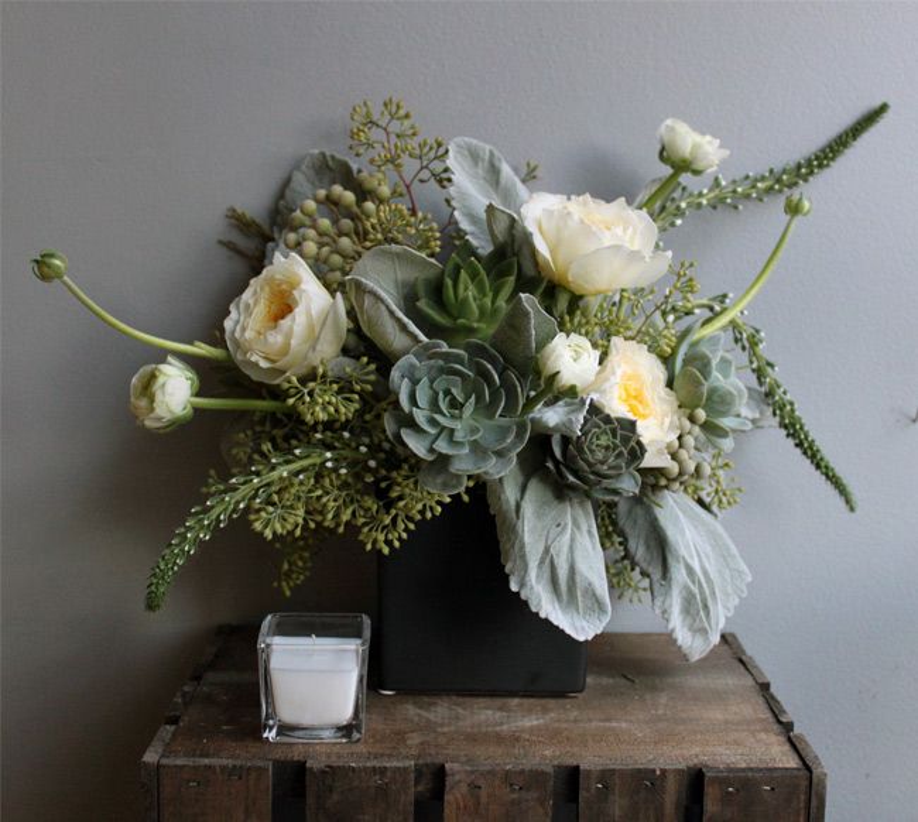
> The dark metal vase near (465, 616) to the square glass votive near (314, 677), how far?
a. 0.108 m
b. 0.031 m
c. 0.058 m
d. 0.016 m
a
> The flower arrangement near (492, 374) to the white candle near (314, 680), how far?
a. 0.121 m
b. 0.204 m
b
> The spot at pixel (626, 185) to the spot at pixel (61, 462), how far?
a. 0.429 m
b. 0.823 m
a
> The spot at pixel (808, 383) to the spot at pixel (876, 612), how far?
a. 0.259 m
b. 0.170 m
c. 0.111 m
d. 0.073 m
b
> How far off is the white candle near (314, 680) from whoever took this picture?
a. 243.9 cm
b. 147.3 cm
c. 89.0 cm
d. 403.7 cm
c
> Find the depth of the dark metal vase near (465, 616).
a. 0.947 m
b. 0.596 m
a
